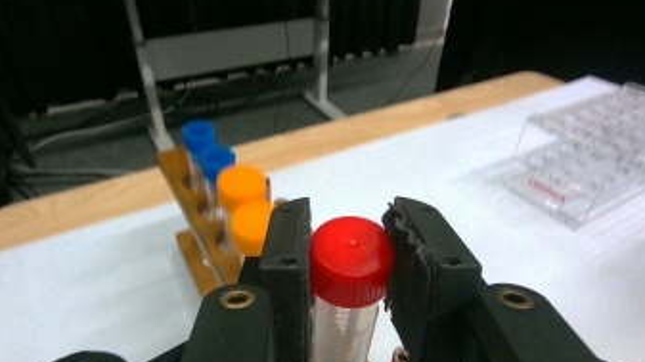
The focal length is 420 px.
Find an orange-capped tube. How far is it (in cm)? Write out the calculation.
Pixel: (251, 215)
Opposite edges: (241, 255), (255, 201)
Apparent size = √((255 − 241)² + (255 − 201)²) = 56 px
Real size ≈ 2.2 cm
Distance = focal length × real size ÷ apparent size = 420 × 2.2 ÷ 56 = 16.5 cm
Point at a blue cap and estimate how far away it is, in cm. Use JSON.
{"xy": [217, 158], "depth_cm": 20.7}
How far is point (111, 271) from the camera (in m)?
0.313
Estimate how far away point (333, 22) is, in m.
2.279
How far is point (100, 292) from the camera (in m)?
0.298
